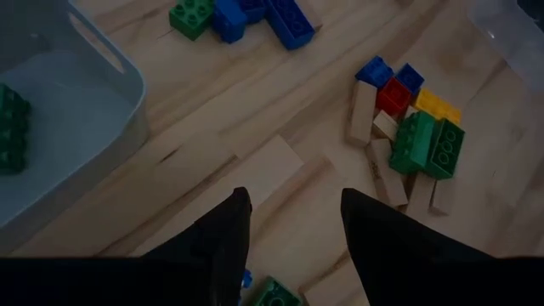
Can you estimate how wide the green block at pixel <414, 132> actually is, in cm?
3.5 cm wide.
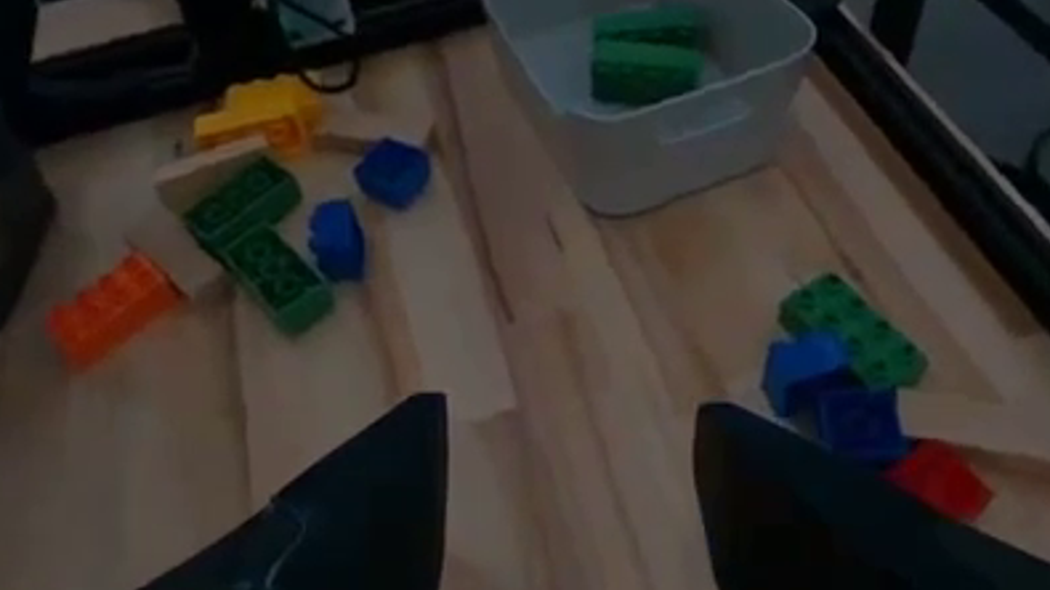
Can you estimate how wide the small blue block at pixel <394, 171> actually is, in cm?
3.9 cm wide.
